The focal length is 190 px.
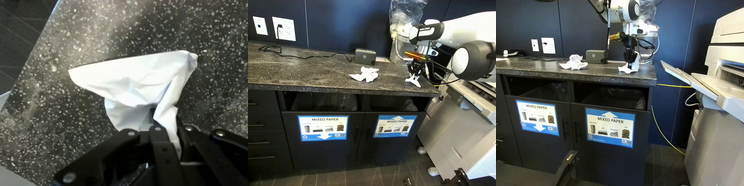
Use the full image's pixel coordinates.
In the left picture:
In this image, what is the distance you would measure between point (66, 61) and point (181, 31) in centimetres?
10.3

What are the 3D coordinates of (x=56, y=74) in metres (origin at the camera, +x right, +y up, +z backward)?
(-0.061, 0.016, -0.175)

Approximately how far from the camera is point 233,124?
17.9cm

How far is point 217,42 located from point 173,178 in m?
0.128

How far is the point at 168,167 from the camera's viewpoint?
82 millimetres

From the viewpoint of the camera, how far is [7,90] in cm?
113.5

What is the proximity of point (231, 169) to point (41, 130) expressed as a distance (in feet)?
0.562

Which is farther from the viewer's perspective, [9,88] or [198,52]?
[9,88]

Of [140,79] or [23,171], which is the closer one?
[140,79]

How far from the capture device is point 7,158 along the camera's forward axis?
204 millimetres

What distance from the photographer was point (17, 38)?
104.2cm

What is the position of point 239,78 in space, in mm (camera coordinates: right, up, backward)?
(102, 13, -166)

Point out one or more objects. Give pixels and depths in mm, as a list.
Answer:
- white paper wad (132, 82): 160 mm

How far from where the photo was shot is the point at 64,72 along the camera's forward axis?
174 millimetres

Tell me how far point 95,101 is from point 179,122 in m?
0.080

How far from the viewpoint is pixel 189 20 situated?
15.5cm

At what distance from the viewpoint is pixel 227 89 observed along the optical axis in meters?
0.169

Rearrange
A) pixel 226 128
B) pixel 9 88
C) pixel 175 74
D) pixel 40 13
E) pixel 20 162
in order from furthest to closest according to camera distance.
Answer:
1. pixel 9 88
2. pixel 40 13
3. pixel 20 162
4. pixel 226 128
5. pixel 175 74
